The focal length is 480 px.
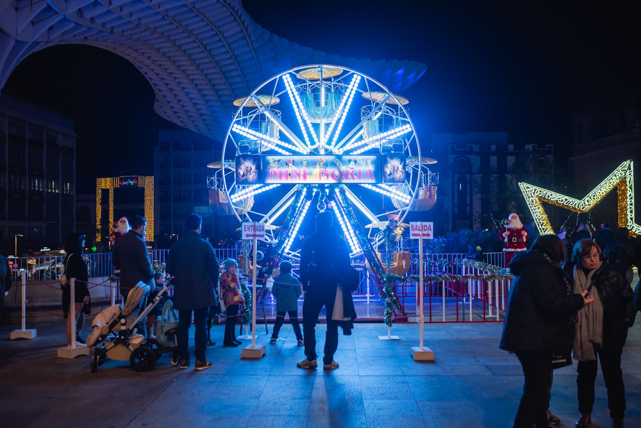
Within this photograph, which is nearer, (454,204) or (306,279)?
(306,279)

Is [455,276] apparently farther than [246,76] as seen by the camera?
No

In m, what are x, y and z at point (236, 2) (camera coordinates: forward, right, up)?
(20.45, -3.56, 8.92)

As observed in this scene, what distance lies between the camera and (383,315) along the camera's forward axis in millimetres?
10383

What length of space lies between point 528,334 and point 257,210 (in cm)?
4873

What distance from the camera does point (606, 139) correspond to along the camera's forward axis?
36.2 metres

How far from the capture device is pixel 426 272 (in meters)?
12.8

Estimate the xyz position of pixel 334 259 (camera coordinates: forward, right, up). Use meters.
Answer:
(6.18, 0.18, -0.58)

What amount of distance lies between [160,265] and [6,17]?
31.0 ft

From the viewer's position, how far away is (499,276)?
31.8 ft

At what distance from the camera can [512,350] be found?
12.5 ft

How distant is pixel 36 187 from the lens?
175ft

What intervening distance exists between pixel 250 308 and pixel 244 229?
1.73m

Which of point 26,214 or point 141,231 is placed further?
point 26,214

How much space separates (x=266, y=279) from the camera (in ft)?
34.9

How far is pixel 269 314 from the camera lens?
11281 mm

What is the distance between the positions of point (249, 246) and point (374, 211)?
120 ft

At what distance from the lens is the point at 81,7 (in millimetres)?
16766

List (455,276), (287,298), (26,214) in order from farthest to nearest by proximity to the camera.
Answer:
(26,214)
(455,276)
(287,298)

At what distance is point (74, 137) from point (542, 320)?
68.3 metres

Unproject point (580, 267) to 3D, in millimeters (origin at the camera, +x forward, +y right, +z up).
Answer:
(4363, 2347, -477)

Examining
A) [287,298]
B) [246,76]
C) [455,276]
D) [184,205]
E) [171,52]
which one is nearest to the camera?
[287,298]

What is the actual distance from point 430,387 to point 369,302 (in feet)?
23.8
